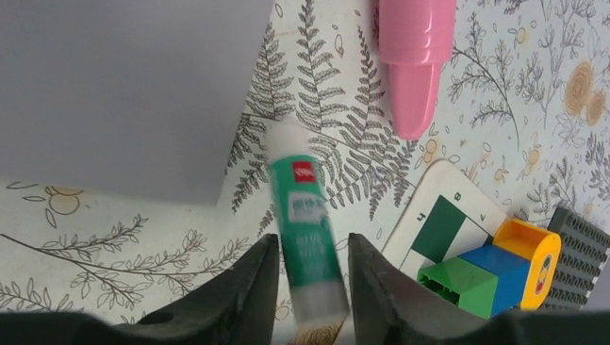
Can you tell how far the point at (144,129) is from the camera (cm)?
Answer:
14.5 cm
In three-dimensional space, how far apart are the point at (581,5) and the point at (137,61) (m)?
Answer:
0.292 m
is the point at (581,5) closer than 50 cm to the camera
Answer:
yes
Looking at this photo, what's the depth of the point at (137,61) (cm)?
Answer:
13.8 cm
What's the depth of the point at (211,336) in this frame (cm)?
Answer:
6.8 cm
